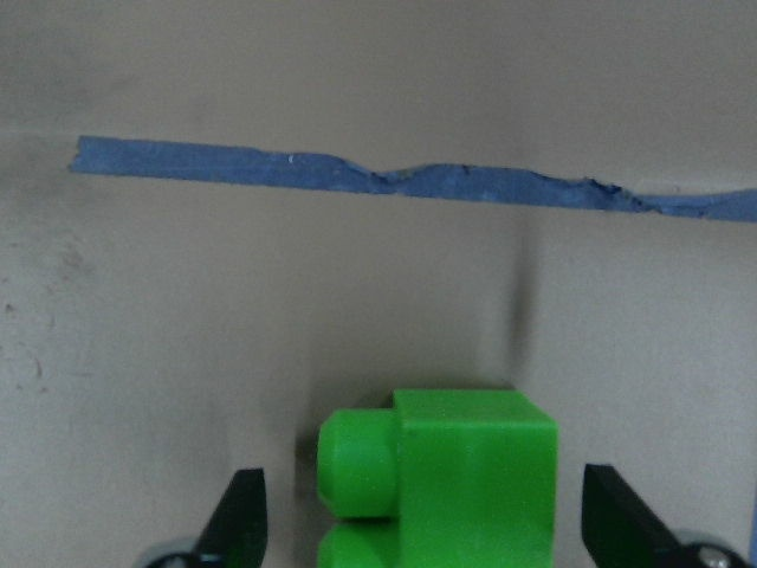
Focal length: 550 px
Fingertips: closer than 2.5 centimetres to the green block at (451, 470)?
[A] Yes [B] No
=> B
